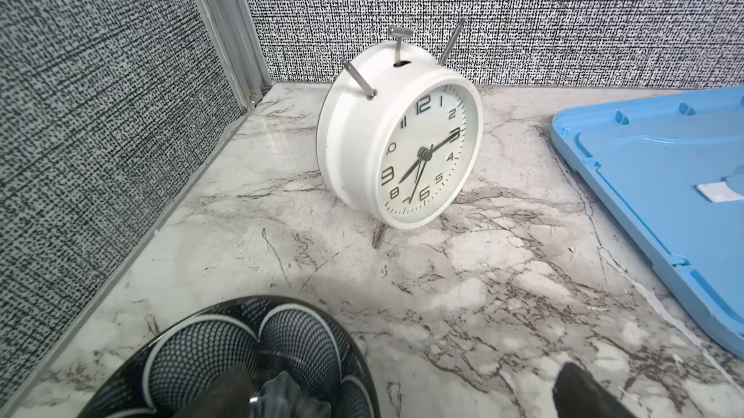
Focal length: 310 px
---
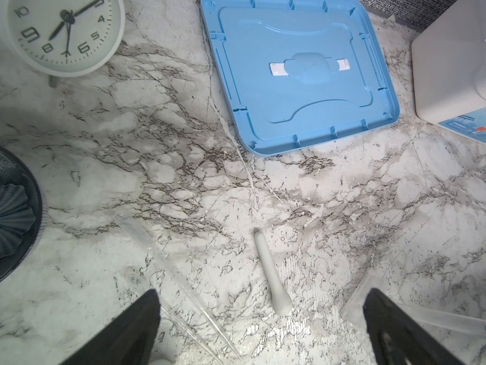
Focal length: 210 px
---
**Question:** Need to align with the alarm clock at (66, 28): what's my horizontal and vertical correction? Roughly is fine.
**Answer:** 7 in left and 5 in up

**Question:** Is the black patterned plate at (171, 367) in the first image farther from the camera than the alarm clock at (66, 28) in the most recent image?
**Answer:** No

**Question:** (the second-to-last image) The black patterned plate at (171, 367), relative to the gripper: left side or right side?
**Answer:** Left

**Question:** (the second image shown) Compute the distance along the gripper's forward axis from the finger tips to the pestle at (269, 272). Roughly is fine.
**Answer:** Around 5 in

